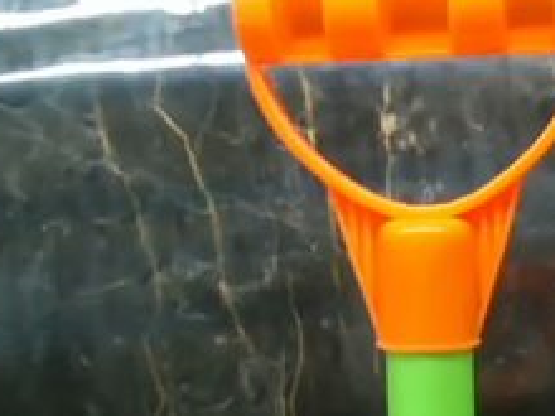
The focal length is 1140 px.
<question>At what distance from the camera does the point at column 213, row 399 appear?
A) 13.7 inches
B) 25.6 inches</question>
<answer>A</answer>
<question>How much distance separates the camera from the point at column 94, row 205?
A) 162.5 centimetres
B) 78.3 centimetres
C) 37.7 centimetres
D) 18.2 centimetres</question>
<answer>C</answer>
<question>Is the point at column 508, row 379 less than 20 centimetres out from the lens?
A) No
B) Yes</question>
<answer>A</answer>
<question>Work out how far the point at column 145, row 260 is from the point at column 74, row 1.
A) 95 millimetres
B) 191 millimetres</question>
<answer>A</answer>
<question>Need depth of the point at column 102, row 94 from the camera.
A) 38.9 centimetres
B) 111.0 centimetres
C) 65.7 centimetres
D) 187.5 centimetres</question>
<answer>A</answer>
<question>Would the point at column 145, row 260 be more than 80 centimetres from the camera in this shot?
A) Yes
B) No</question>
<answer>B</answer>
